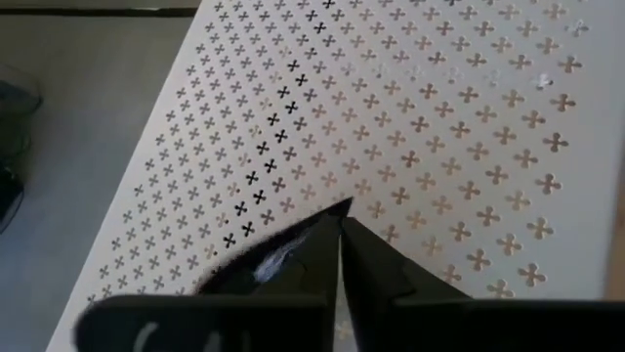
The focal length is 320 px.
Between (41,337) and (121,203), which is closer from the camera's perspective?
(121,203)

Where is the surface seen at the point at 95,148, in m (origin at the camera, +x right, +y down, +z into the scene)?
(-1.260, -0.179, 1.799)

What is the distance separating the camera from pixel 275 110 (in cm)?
14.8

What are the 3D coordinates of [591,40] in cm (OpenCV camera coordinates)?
(9.3, -4.6, 10.5)

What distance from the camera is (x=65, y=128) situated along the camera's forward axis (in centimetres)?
196.6

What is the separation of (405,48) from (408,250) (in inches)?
3.23

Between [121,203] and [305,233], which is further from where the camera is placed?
[121,203]

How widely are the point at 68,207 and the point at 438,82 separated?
218.1 centimetres

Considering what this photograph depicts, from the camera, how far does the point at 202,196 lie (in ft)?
0.49

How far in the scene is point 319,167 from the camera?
132 millimetres

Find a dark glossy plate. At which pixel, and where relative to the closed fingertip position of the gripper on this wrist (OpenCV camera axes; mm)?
(260, 269), offset (-32, 18, 19)

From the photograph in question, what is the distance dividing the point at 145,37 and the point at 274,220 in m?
2.21

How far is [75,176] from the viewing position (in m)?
1.80

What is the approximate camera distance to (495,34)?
11.8 centimetres

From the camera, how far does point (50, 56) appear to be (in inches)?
91.21

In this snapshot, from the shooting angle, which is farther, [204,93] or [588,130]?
[204,93]

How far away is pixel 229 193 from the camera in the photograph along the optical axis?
14.5cm

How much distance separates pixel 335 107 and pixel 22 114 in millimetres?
2738
